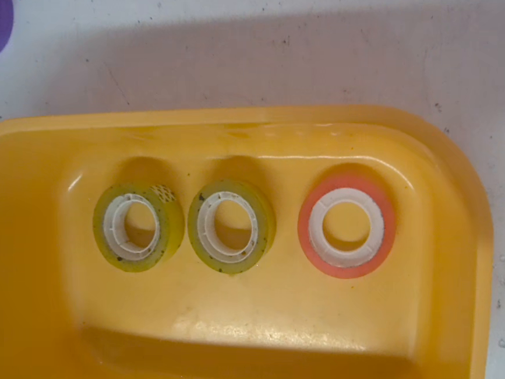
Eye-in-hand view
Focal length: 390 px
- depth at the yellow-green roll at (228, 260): 21.5 centimeters.
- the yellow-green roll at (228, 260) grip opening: 4.8 centimeters.
